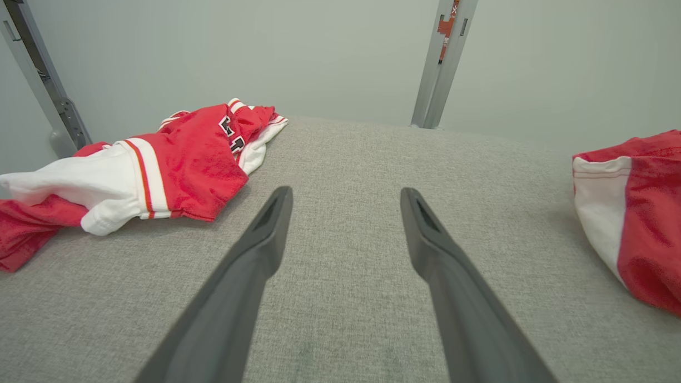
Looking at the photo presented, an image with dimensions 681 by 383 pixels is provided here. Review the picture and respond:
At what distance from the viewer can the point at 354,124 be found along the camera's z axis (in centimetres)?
40.4

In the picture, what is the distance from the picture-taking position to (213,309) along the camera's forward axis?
6.2 cm

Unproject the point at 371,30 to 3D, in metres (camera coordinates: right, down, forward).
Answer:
(0.068, -0.361, 0.591)

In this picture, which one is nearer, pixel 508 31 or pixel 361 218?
pixel 361 218

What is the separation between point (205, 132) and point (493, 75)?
2.183 feet

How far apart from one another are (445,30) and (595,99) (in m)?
0.426

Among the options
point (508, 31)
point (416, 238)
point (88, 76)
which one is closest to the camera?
point (416, 238)

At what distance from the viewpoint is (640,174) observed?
0.197 meters

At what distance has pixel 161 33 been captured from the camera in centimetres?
60.7

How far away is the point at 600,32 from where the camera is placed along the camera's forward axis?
1.837ft

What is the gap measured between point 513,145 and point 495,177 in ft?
0.401

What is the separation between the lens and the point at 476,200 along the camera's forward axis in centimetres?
26.8

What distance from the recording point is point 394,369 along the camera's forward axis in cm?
15.5

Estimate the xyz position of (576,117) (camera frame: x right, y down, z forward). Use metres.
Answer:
(0.608, -0.192, 0.678)

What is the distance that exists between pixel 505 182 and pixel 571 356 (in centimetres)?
17.8

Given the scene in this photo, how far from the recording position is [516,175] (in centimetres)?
31.2

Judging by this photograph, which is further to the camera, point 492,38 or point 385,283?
point 492,38
